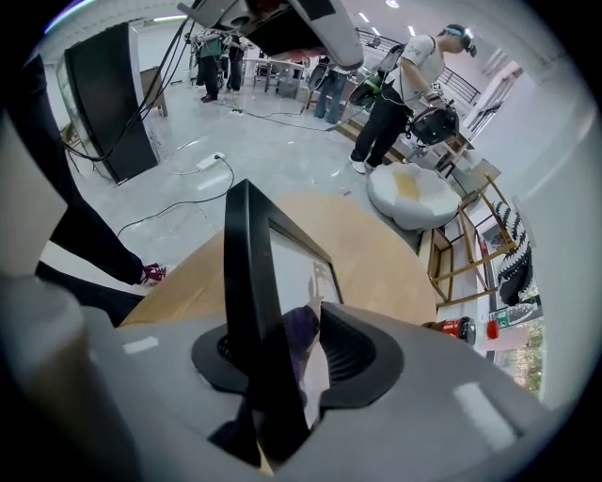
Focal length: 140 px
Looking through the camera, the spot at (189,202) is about 0.7 m away.
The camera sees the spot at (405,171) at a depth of 1.2 m.
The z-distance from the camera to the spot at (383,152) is 1.3 m.
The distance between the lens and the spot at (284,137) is 1.3 m.
